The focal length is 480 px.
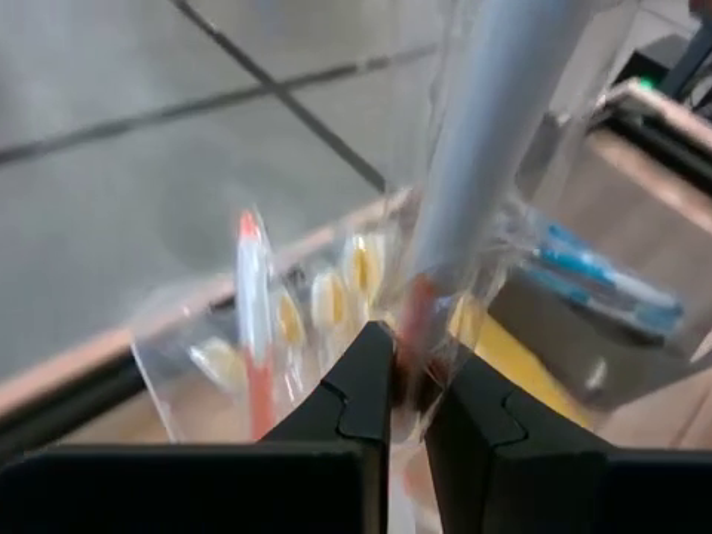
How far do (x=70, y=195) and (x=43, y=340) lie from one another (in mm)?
526

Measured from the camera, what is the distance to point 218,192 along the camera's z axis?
162.2 cm

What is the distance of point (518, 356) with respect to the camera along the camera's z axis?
33.1 centimetres

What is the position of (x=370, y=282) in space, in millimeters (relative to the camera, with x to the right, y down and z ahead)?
(7, 8, 240)

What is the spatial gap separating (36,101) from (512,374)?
2.009 m

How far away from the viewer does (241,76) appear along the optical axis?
2107 mm

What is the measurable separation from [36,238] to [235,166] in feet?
2.162

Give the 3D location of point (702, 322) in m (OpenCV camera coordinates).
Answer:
(0.248, 0.040, 0.338)

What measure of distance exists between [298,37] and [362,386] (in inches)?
104.57

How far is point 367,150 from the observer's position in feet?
6.379

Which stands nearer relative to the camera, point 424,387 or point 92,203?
point 424,387

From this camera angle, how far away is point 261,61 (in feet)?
7.265

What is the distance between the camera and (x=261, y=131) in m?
1.889

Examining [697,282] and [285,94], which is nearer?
[697,282]

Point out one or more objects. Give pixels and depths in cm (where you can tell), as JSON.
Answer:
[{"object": "wrapper", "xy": [411, 340], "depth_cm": 8.4}, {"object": "wrapped toothbrush", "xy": [484, 134]}, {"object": "clear bin", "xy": [252, 341]}]

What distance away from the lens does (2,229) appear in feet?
4.451

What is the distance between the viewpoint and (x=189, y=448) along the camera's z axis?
36mm
